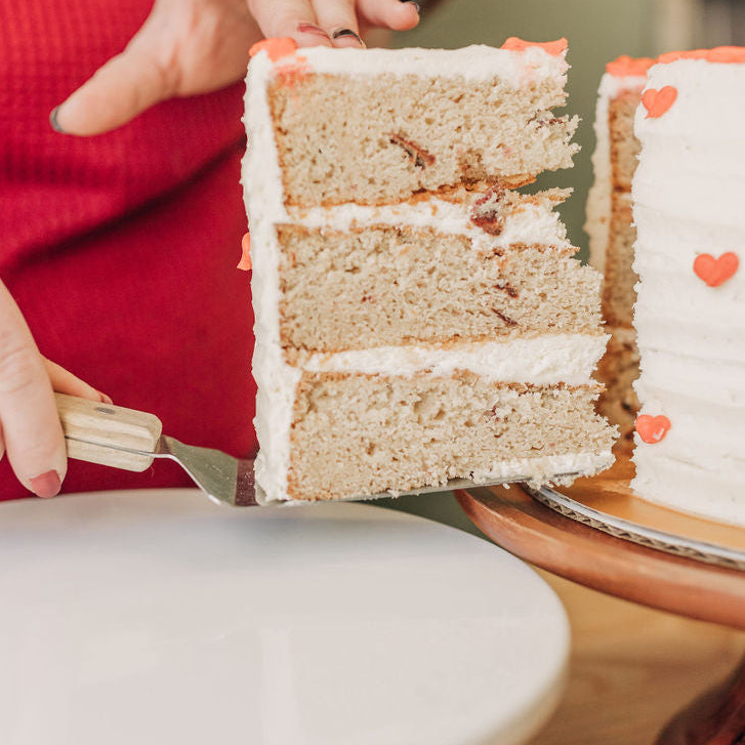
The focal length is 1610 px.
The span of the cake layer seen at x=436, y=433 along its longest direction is 11.4 centimetres.
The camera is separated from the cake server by 55.6 centimetres.
